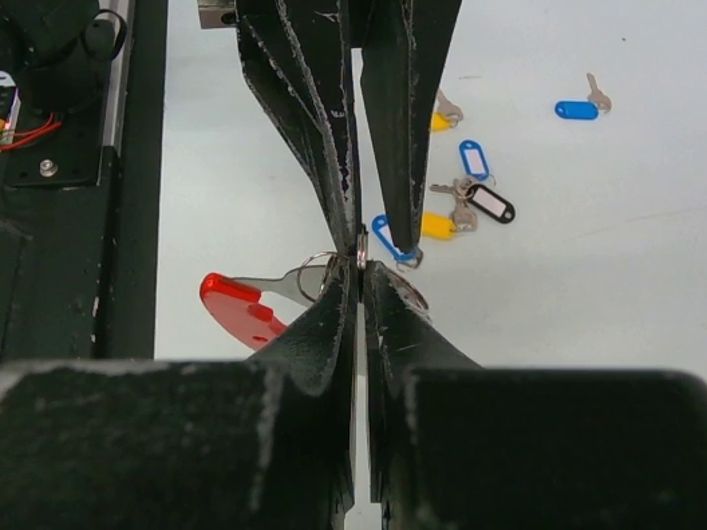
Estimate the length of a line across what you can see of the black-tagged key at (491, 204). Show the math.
Real span ≈ 4.6 cm
Opposite edges: (470, 190), (513, 218)
Span in the image = √((513 - 470)² + (218 - 190)²) = 51 px
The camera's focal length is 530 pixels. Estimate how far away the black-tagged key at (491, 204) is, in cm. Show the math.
Distance from the camera = focal length · real span / span in the image = 530 · 4.6 / 51 = 47.8 cm
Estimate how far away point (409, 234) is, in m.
0.155
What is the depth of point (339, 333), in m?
0.091
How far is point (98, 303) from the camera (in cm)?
39.1
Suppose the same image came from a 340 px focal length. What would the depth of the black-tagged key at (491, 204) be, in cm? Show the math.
Distance from the camera = focal length · real span / span in the image = 340 · 4.6 / 51 = 30.7 cm
